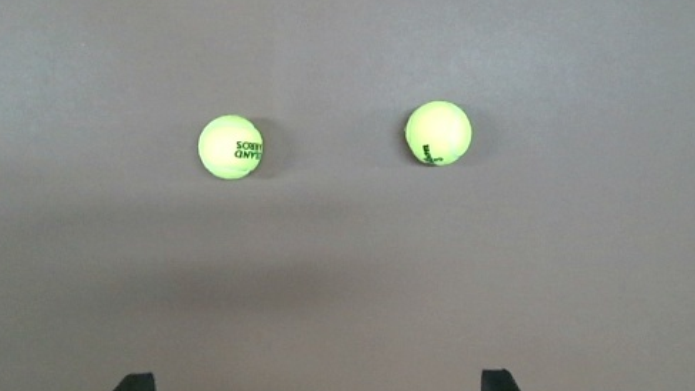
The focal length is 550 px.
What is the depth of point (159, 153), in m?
0.63
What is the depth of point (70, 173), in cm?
63.5
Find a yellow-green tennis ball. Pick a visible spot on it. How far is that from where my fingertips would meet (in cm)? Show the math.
Where the fingertips would meet: at (319, 381), depth ≈ 16.4 cm
Yellow-green tennis ball: at (440, 134), depth ≈ 56.1 cm
Forward = object depth − fingertip depth = 56.1 − 16.4 = 39.7 cm
Right of the fingertips ≈ 9.6 cm
Down from the fingertips ≈ -10.6 cm
Total distance = √(forward² + right² + down²) = √(39.7² + 9.6² + (-10.6)²) = 42.2 cm
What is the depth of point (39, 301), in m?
0.65
